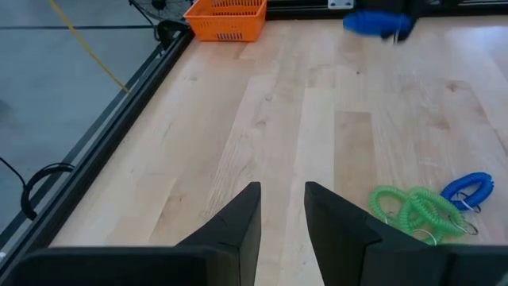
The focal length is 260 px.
How far must I translate sideways so my jaws align with the blue keychain at [468, 203]?
20.1 cm to the right.
How far does the TCP still need to travel forward to reach the level of the blue keychain at [468, 203]?
Around 12.2 cm.
Determine the vertical component, in the gripper camera image, of the blue keychain at [468, 203]'s offset from the gripper's pointing line.
8.5 cm down.
